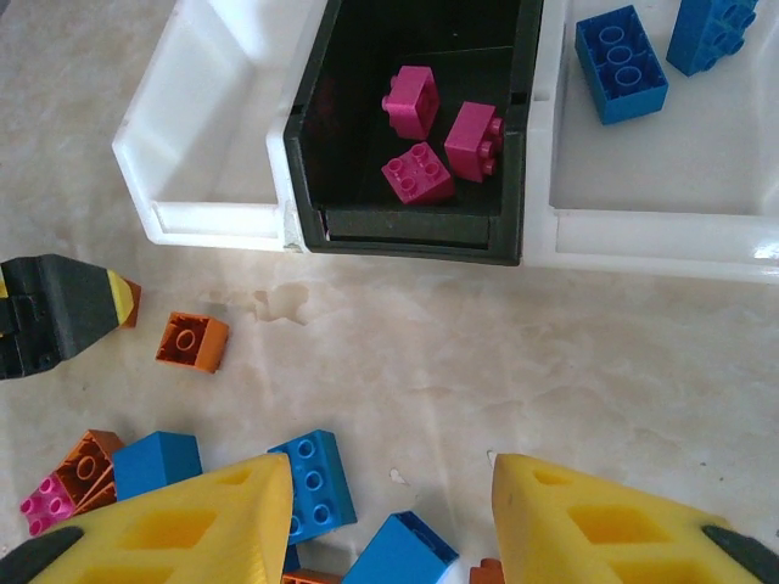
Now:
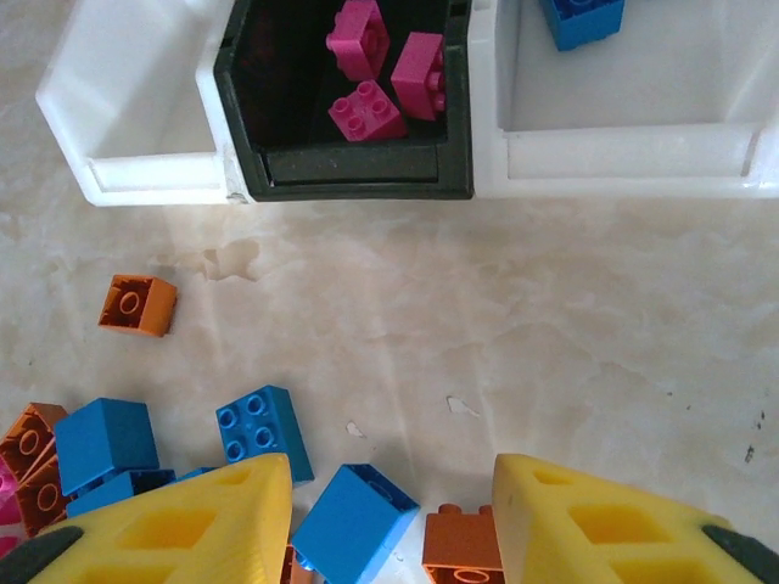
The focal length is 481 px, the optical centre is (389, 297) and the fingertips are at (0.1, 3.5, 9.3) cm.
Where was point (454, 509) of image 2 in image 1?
[496, 564]
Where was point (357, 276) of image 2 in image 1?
[403, 328]
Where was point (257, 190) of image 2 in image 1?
[314, 243]
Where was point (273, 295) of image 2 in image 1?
[321, 339]
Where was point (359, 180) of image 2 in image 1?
[412, 241]
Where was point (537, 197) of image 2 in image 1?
[581, 269]
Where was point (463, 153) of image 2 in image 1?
[514, 226]
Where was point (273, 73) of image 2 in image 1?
[333, 134]
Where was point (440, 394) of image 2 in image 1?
[480, 448]
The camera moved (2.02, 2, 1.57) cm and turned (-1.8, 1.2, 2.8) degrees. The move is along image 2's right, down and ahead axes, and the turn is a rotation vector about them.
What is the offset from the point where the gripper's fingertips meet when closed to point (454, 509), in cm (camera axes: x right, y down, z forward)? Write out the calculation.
Same point in image 1: (496, 564)
Lens distortion: small
Without the rotation = (496, 564) rotated by (1.8, -1.2, -2.8) degrees = (496, 538)
Shift in x = 496 − 454 = 42 px
Pixels from centre = 496 − 389 = 107 px
Depth = (focal length × move right − pixels from centre × move ahead) / shift = (481 × 2.02 − 107 × 1.57) / 42 = (971.62 − 167.99) / 42 = 803.63 / 42 = 19.1 cm
Right of the camera = (x − centre x) × depth / focal length = (454 − 389) × 19.1 / 481 = 2.6 cm
Down from the camera = (y − centre y) × depth / focal length = (509 − 297) × 19.1 / 481 = 8.4 cm
Offset = (right, down, depth) − fingertips = (2.6, 8.4, 19.1) − (0.1, 3.5, 9.3) = (2.5, 4.9, 9.8) cm
Between the fingers? no
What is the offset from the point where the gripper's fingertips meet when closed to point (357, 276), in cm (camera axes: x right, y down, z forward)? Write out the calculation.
Same point in image 1: (403, 328)
Lens distortion: small
Without the rotation = (403, 328) rotated by (1.8, -1.2, -2.8) degrees = (394, 312)
Shift in x = 394 − 357 = 37 px
Pixels from centre = 394 − 389 = 5 px
Depth = (focal length × move right − pixels from centre × move ahead) / shift = (481 × 2.02 − 5 × 1.57) / 37 = (971.62 − 7.85) / 37 = 963.77 / 37 = 26.0 cm
Right of the camera = (x − centre x) × depth / focal length = (357 − 389) × 26.0 / 481 = -1.7 cm
Down from the camera = (y − centre y) × depth / focal length = (276 − 297) × 26.0 / 481 = -1.1 cm
Offset = (right, down, depth) − fingertips = (-1.7, -1.1, 26.0) − (0.1, 3.5, 9.3) = (-1.8, -4.6, 16.7) cm
Between the fingers? no
